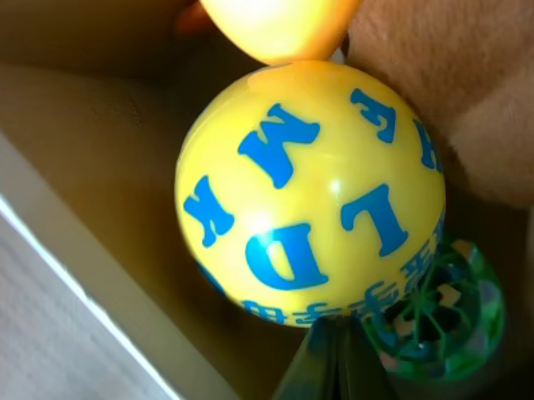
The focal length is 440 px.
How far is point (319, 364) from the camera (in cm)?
7.0
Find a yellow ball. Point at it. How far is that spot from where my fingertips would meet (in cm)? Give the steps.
Where the fingertips would meet: pixel (331, 352), depth ≈ 9.5 cm
Yellow ball: pixel (311, 193), depth ≈ 8.0 cm
Ahead = object depth - fingertip depth = 8.0 - 9.5 = -1.5 cm
Right of the fingertips ≈ -0.4 cm
Down from the fingertips ≈ -3.5 cm
Distance = sqrt(ahead^2 + right^2 + down^2) = sqrt((-1.5)^2 + (-0.4)^2 + (-3.5)^2) = 3.8 cm
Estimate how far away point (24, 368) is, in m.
0.213
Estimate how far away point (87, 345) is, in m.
0.206
